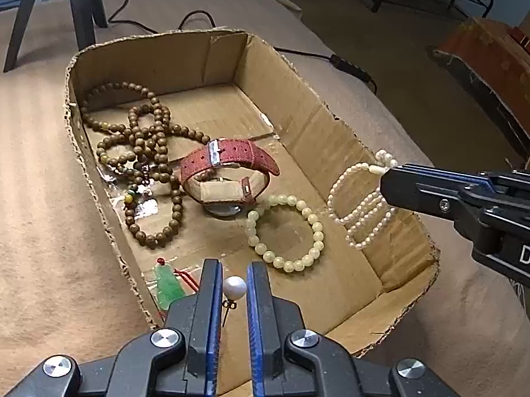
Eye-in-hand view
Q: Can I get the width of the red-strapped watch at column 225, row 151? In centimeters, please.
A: Approx. 6 centimeters
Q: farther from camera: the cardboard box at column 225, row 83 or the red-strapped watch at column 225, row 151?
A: The cardboard box
